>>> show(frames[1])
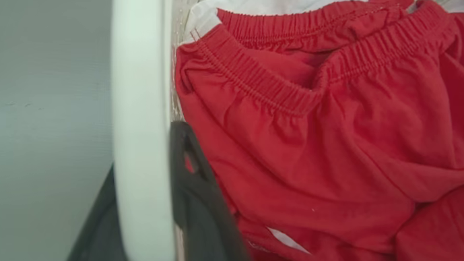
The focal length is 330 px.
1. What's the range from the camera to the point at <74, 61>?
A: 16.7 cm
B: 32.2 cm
B
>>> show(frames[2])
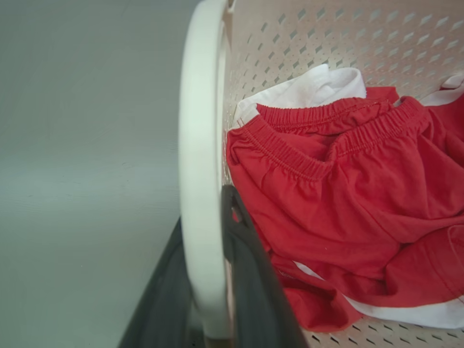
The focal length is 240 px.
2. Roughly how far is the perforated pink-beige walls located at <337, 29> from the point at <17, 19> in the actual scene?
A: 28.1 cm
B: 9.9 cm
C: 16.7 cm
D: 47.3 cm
D
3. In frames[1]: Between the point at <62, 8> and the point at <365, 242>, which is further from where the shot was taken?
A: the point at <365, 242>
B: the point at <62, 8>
B
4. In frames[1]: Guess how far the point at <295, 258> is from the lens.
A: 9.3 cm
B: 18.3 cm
B
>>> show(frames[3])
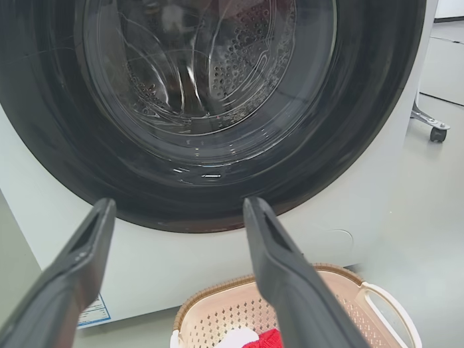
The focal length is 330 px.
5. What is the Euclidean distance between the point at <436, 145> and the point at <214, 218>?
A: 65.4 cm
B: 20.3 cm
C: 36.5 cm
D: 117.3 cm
D
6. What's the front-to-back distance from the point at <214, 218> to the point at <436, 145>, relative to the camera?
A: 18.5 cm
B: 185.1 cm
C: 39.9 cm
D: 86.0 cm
D
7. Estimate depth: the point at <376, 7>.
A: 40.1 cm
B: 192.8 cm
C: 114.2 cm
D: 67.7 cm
A
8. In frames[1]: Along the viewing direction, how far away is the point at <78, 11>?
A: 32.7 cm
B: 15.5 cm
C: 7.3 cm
A
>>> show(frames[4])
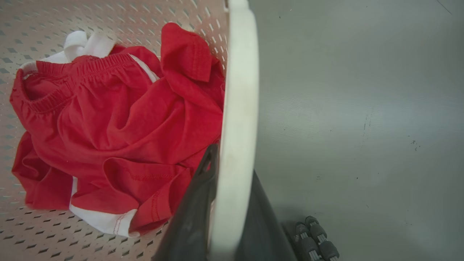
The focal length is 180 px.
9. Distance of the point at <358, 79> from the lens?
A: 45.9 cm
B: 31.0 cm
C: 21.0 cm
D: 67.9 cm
B
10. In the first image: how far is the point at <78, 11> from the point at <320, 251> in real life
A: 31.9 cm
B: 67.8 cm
A
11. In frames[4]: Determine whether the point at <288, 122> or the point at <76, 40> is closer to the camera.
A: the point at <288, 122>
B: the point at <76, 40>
B
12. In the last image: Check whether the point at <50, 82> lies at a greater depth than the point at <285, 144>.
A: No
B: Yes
A
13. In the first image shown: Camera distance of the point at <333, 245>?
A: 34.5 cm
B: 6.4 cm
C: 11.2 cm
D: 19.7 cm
D
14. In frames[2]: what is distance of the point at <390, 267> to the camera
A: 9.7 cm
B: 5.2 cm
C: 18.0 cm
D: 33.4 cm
C
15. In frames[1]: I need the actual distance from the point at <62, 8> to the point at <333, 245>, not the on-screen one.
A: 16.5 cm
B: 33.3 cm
B
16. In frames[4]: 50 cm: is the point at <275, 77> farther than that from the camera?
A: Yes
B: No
B
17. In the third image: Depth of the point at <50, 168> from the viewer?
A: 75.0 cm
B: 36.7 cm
B
